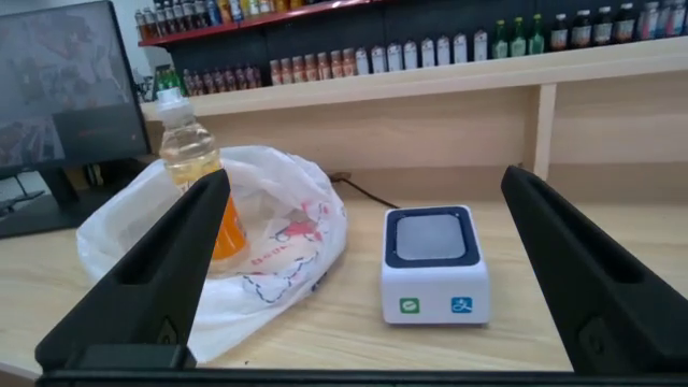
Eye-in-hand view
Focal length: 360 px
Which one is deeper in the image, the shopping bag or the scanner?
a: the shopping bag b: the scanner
a
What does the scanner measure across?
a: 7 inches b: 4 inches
b
